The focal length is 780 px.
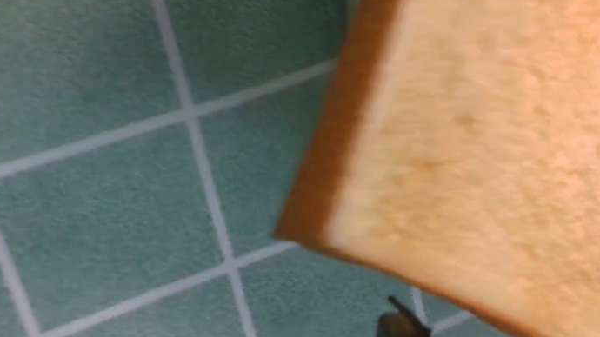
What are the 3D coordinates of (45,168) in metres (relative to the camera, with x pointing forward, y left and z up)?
(0.160, 0.053, 0.000)

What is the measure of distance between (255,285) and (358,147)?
0.201 ft

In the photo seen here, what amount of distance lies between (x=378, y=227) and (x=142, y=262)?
0.059 metres

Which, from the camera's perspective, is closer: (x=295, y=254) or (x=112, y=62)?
(x=112, y=62)

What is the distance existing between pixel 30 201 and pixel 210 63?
0.048 m

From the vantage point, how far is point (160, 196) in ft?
0.568

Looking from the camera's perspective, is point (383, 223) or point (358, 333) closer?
point (383, 223)

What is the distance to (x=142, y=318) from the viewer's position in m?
0.178

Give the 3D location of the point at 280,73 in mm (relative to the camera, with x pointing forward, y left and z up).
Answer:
(179, 4, 22)

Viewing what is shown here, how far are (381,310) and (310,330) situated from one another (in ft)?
0.069

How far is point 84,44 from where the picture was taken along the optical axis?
0.158m

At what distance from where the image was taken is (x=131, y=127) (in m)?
0.166

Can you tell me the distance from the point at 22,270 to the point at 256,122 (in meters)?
0.061

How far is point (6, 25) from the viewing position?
0.150 metres

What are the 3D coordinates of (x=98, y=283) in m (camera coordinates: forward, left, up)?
(0.172, 0.045, -0.026)

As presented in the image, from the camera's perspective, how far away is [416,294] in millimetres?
213

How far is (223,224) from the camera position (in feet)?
0.597

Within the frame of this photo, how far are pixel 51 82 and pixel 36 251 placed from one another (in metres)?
0.036

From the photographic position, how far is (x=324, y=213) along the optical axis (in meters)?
0.142

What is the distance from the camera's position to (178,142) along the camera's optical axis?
17.2 cm
